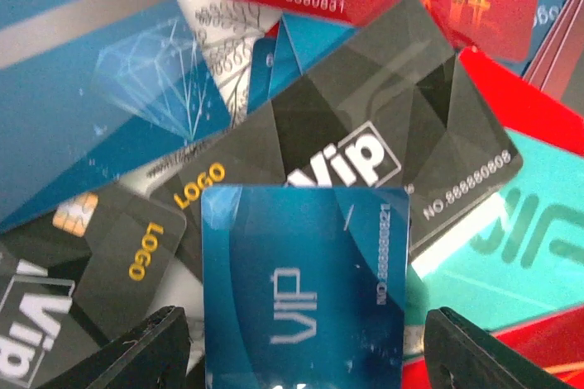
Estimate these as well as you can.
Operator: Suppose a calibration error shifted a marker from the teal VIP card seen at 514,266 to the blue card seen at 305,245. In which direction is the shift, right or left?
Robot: Left
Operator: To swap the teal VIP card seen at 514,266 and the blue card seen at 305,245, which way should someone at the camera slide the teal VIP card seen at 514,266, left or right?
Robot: Left
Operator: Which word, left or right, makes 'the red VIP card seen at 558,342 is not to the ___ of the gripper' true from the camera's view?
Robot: Left
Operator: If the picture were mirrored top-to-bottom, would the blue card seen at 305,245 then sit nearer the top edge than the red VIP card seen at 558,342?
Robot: No
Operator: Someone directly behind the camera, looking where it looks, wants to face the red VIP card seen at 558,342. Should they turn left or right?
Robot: Right
